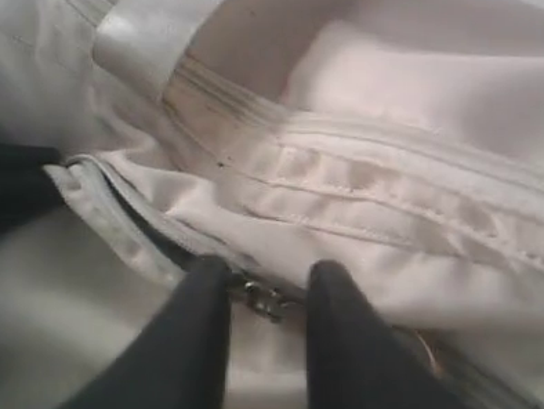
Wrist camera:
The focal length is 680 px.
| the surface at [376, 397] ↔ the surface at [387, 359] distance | 1.0 cm |
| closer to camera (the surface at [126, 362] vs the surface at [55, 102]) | The surface at [126, 362] |
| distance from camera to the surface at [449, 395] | 8.0 cm |
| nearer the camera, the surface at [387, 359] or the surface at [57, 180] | The surface at [387, 359] |
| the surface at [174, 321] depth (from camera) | 9.5 cm |
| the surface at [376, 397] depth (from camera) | 7.9 cm |
